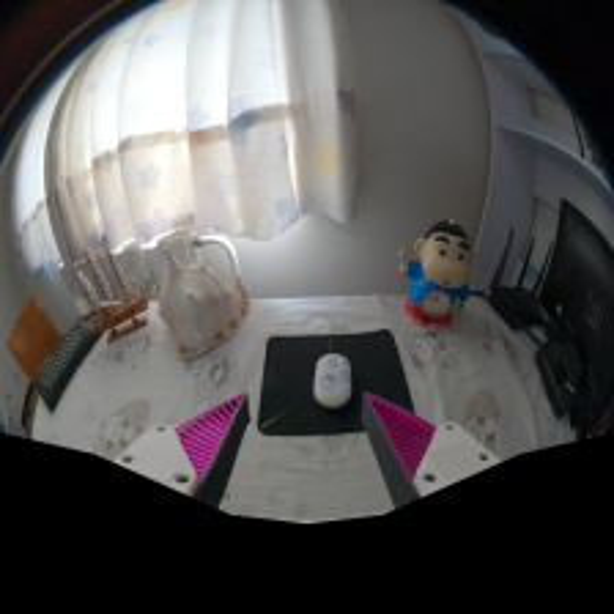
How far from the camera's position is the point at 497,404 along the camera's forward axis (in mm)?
315

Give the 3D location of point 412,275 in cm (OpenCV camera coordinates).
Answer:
(22.0, -6.4, 46.7)

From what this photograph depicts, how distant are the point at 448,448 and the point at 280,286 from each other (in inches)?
30.98

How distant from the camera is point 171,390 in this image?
14.44 inches

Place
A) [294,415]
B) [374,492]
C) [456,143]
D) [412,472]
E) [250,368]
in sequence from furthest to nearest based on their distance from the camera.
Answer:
1. [456,143]
2. [250,368]
3. [294,415]
4. [374,492]
5. [412,472]

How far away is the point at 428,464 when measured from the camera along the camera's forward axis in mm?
68

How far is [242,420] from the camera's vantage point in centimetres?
12.8

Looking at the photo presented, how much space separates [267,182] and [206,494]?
1.807 feet

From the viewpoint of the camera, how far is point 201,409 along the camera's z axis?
34.4 cm

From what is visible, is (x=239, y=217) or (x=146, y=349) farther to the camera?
(x=239, y=217)

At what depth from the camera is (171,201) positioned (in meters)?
0.61

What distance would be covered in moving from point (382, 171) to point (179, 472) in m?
0.71

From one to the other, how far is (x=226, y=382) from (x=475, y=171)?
882mm

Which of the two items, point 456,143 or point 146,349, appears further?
point 456,143

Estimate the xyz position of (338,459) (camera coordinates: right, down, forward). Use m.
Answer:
(0.044, 0.218, 0.289)

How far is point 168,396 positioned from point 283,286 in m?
0.56

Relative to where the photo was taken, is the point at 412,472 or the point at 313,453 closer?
the point at 412,472

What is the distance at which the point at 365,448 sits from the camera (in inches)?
11.79

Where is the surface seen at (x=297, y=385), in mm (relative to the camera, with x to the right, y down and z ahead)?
(-17, 132, 388)

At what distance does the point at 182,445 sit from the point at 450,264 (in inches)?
17.45

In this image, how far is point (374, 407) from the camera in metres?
0.13

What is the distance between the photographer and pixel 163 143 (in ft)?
1.56

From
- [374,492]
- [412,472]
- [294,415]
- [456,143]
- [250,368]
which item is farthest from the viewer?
[456,143]
